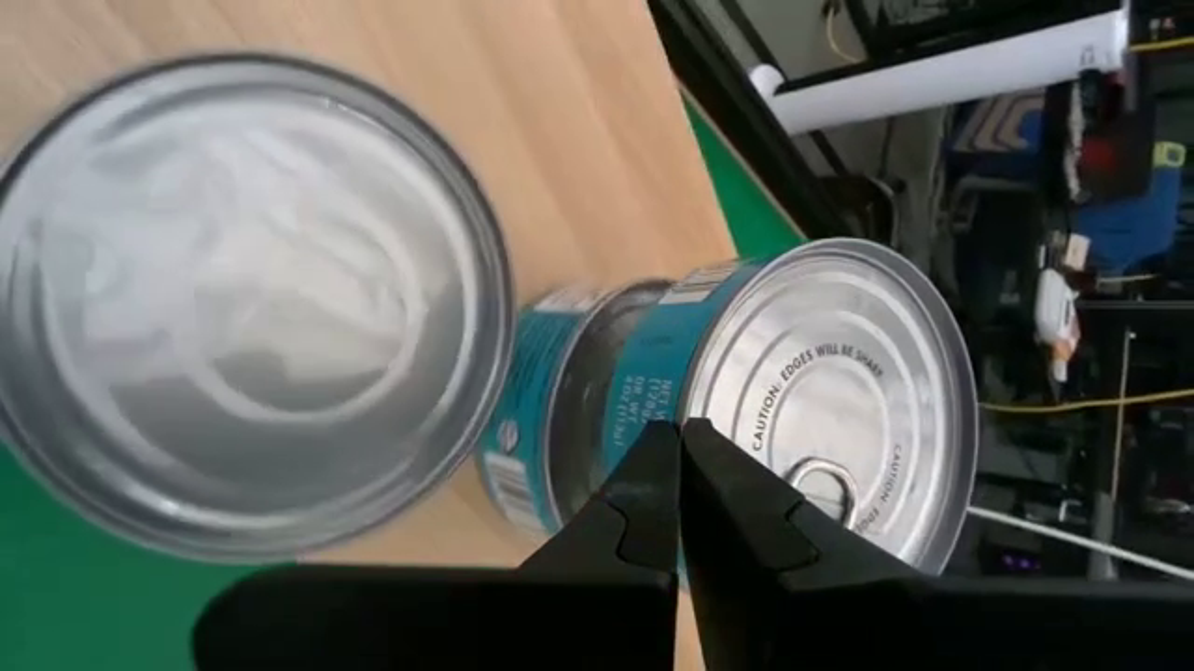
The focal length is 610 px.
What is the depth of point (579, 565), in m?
0.06
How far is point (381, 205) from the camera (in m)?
0.11
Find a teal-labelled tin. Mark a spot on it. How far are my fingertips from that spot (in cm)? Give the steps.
Where the fingertips would meet: at (658, 447), depth: about 11.0 cm
Teal-labelled tin: at (512, 463), depth: about 16.1 cm
Ahead = object depth - fingertip depth = 16.1 - 11.0 = 5.1 cm
Right of the fingertips: about -3.4 cm
Down from the fingertips: about 1.3 cm
Total distance = sqrt(ahead^2 + right^2 + down^2) = sqrt(5.1^2 + (-3.4)^2 + 1.3^2) = 6.3 cm
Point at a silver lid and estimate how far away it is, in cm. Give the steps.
Position in the image: (258, 299)
Opposite edges: (256, 56), (256, 558)
Apparent size = 558 - 56 = 502 px
True size: about 8.4 cm
Distance = focal length * true size / apparent size = 610 * 8.4 / 502 = 10.2 cm
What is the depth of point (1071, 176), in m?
1.69
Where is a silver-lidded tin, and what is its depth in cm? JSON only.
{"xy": [541, 440], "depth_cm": 15.0}
